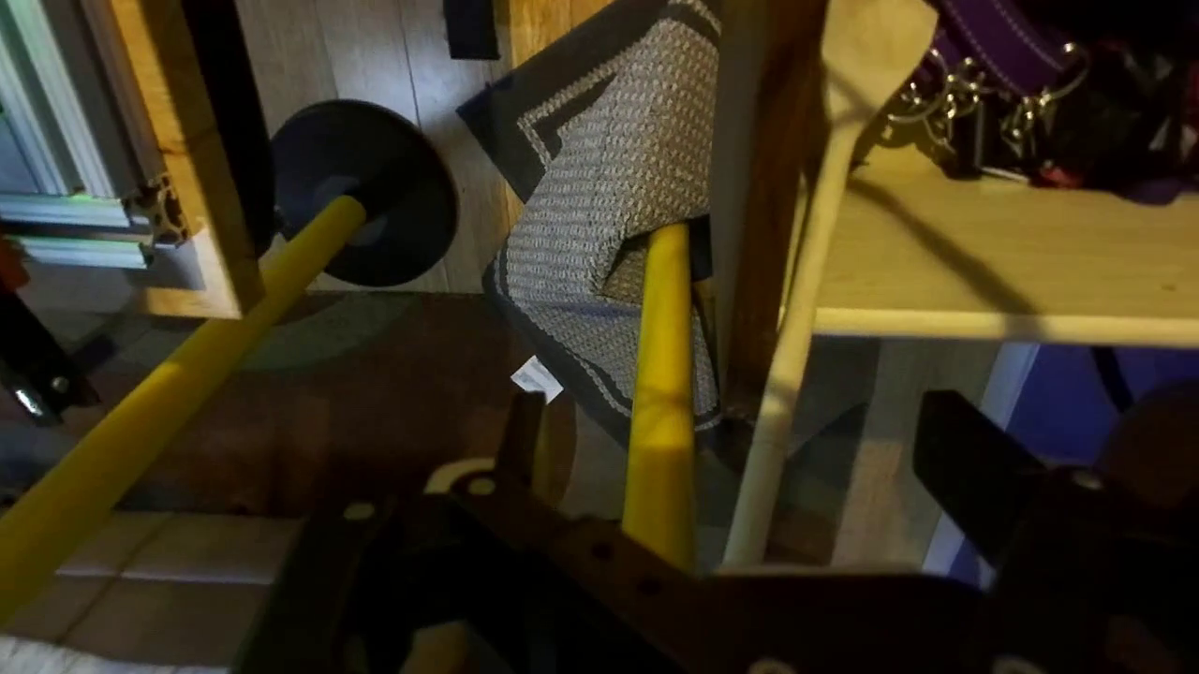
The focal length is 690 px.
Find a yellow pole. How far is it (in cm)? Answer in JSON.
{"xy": [659, 483], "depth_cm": 58.7}
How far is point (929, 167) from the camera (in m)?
0.357
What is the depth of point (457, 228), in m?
1.310
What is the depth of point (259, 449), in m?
1.675
